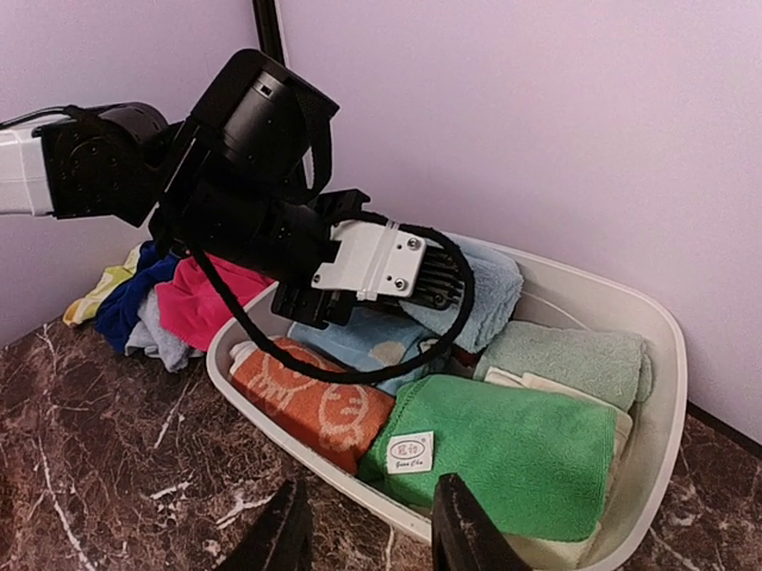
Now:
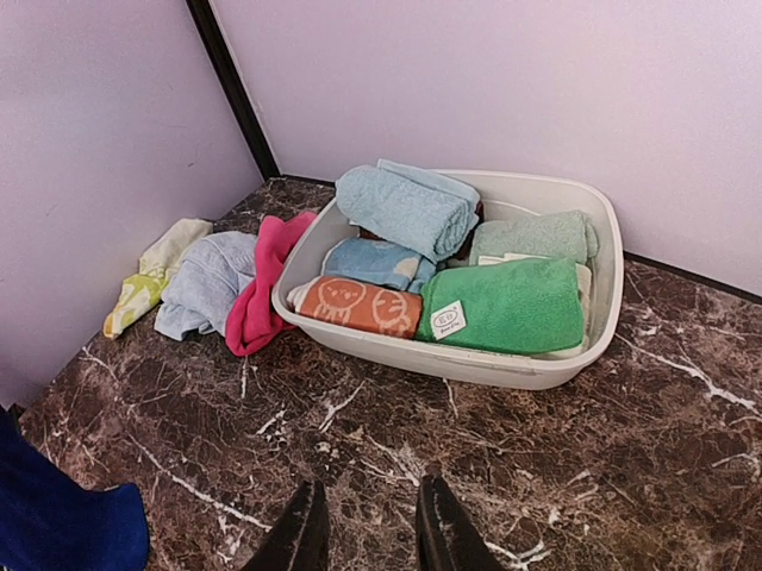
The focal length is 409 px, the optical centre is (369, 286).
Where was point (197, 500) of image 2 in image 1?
[66, 540]
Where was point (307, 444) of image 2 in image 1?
[196, 535]
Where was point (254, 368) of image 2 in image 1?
[181, 417]
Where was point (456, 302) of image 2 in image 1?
[428, 433]
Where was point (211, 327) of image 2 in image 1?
[157, 353]
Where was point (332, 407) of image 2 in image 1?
[242, 502]
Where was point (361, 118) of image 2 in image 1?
[401, 156]
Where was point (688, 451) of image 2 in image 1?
out of view
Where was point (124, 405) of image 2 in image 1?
[48, 402]
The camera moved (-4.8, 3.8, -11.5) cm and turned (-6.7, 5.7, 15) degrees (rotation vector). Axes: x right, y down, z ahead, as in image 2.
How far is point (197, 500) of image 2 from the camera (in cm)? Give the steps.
Same point in image 1: (66, 540)
Lens distortion: too large to triangulate
Estimated depth ~ 36.1 cm
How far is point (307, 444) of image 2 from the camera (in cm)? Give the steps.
Same point in image 1: (196, 535)
Lens distortion: too large to triangulate
Estimated depth ~ 38.5 cm
